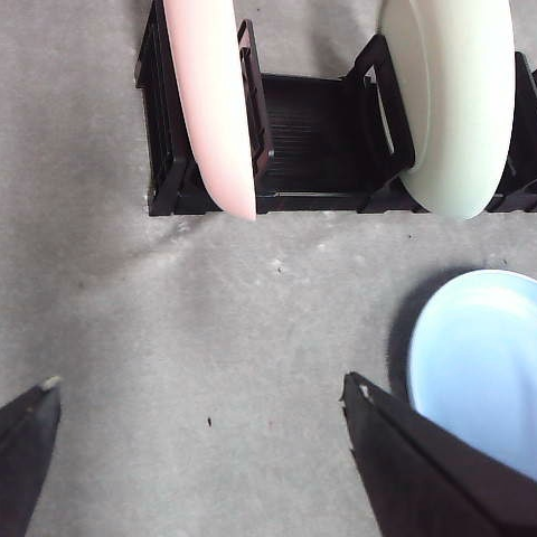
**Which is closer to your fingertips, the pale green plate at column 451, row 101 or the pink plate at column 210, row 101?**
the pink plate

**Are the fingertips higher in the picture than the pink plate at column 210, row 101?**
no

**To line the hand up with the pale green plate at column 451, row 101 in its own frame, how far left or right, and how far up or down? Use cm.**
right by 13.4cm, up by 5.9cm

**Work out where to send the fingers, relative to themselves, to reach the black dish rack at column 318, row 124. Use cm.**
right by 9.4cm, up by 3.6cm, forward by 33.3cm

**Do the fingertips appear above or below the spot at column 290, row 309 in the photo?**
below

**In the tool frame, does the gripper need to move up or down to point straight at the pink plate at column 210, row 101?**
up

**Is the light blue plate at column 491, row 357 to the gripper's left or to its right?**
right

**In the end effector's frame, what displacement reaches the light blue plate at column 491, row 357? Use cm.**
right by 22.5cm, down by 13.3cm, forward by 24.5cm

